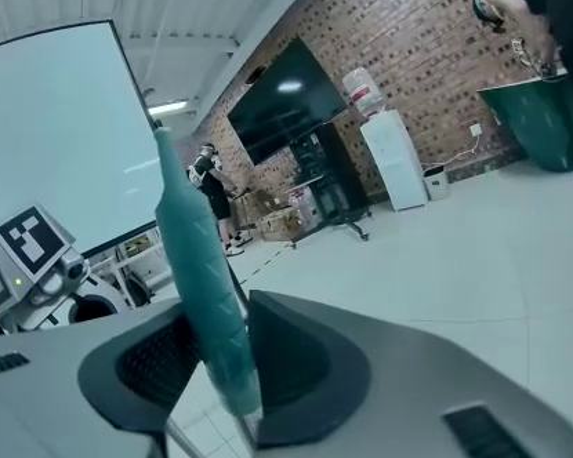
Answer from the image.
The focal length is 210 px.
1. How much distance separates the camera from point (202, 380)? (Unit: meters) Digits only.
0.92
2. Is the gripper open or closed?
Closed around an object.
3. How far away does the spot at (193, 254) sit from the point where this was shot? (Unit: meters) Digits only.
0.07
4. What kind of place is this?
An indoor room with a brick-patterned wall and a pale floor.
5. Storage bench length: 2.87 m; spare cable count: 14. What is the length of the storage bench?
2.87 m
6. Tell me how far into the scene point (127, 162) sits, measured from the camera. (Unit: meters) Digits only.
0.47
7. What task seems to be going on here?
The gripper seems to be picking up or moving a long teal object.
